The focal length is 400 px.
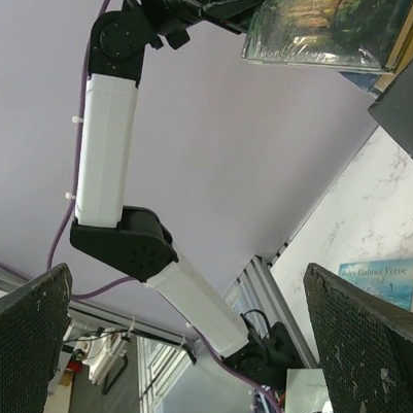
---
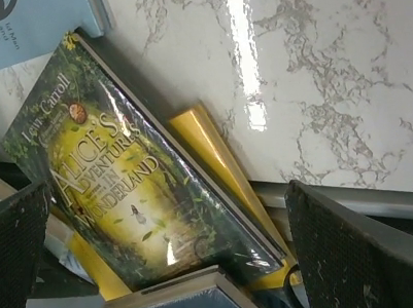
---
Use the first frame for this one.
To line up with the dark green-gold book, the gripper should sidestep right.
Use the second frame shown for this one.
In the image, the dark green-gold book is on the left.
